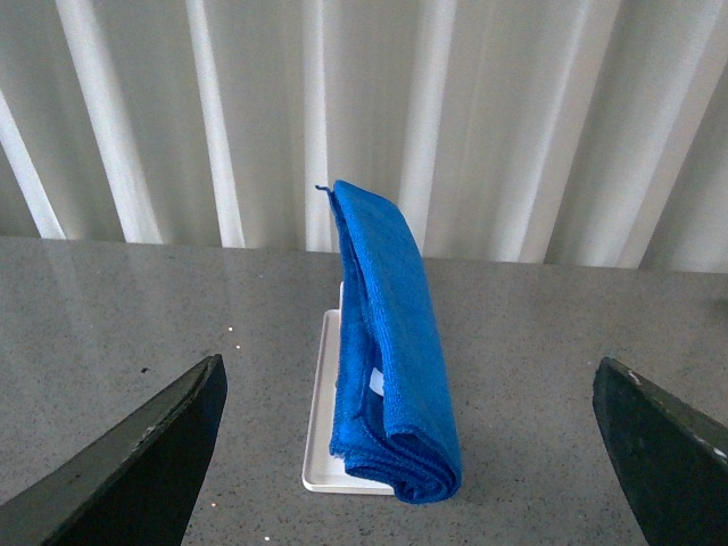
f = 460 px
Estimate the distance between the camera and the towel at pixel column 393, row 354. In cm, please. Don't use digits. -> twenty-nine centimetres
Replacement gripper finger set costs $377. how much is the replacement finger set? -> The replacement finger set costs $377.
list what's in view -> blue towel, white tray, grey tabletop, pale curtain, two dark gripper fingers
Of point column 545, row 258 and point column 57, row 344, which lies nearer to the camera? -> point column 57, row 344
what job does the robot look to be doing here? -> handling or folding a cloth
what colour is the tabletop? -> The tabletop is dark grey.
